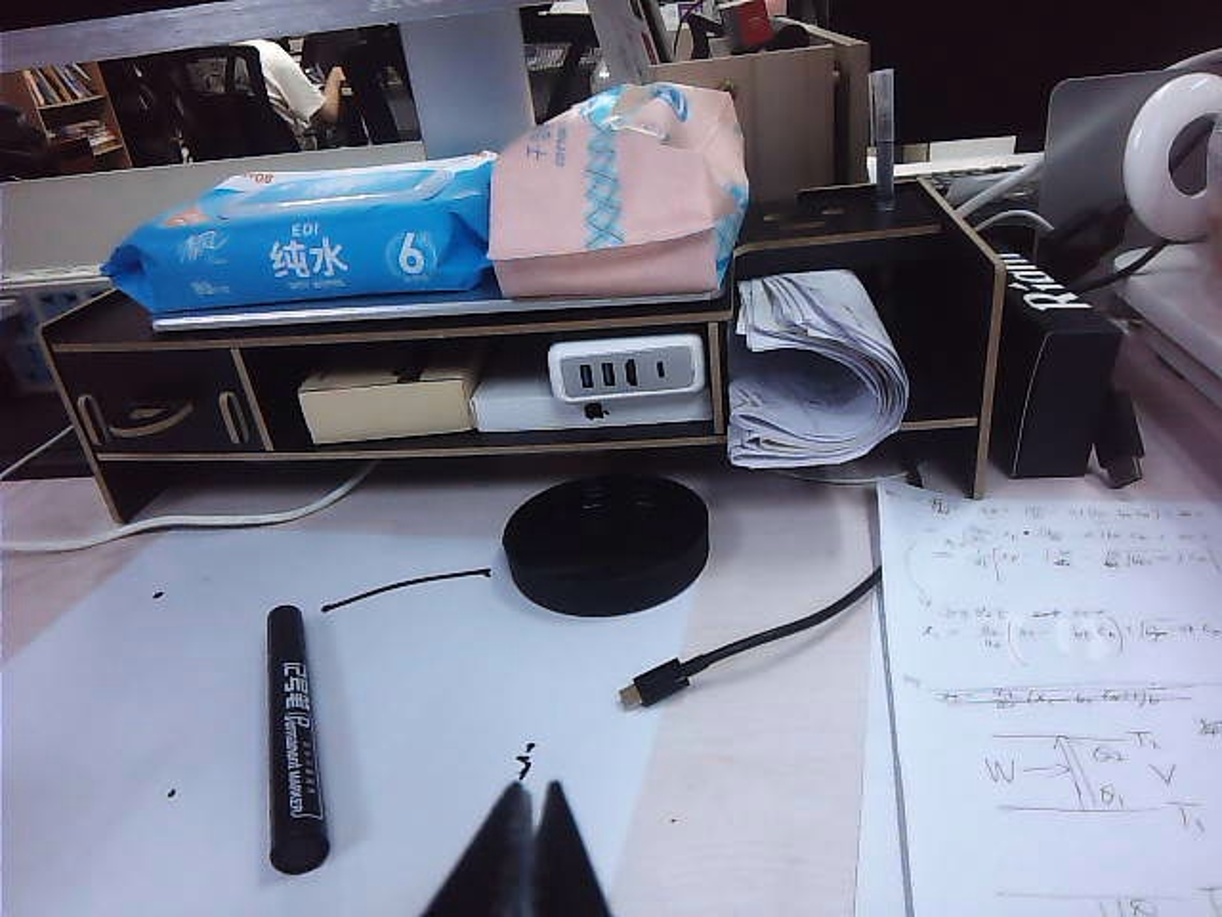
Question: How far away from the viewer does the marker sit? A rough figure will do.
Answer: ~12 inches.

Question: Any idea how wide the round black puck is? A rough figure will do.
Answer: ~4 inches.

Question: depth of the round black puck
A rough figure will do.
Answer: ~16 inches.

